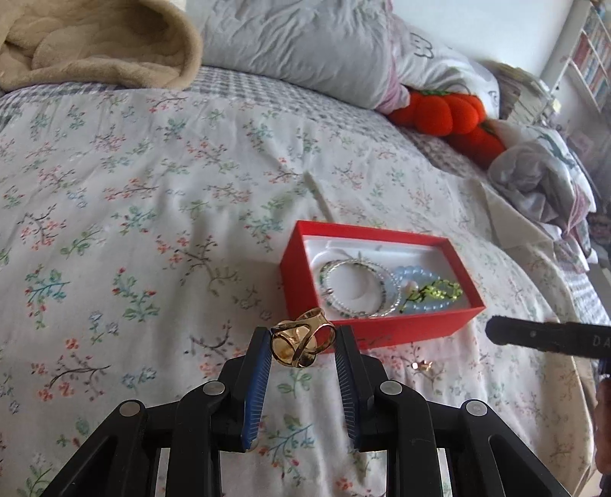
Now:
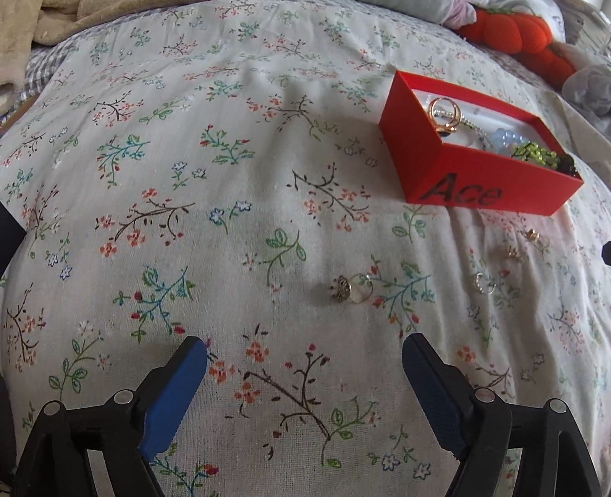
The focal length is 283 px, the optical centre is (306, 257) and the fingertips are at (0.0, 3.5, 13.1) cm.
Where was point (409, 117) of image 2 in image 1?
[300, 277]
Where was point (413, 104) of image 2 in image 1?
[304, 266]
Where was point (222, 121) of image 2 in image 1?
[132, 264]
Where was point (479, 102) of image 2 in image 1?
[383, 238]
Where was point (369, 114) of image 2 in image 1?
[271, 254]
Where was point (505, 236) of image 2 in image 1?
[393, 373]
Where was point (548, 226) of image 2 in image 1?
[446, 348]
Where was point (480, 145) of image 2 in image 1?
[378, 287]
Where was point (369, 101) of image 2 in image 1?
[274, 238]
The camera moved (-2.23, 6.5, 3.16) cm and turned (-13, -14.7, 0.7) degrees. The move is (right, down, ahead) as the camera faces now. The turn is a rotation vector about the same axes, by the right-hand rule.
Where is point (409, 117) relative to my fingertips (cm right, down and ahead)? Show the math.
Match in image 1: (300, 277)
Lens distortion: too large to triangulate
Depth by eye ≈ 16.8 cm
Right of the camera ≈ 7.1 cm
Down from the camera ≈ -9.6 cm
Offset = (right, down, depth) − fingertips = (7.1, -9.6, 16.8) − (0.0, 3.5, 13.1) = (7.1, -13.1, 3.7) cm
Would the fingertips close on that exact spot? no
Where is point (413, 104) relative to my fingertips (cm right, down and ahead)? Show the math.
Match in image 1: (304, 266)
Lens distortion: too large to triangulate
Depth by eye ≈ 16.1 cm
Right of the camera ≈ 7.2 cm
Down from the camera ≈ -10.3 cm
Offset = (right, down, depth) − fingertips = (7.2, -10.3, 16.1) − (0.0, 3.5, 13.1) = (7.2, -13.8, 3.0) cm
Would the fingertips close on that exact spot? no
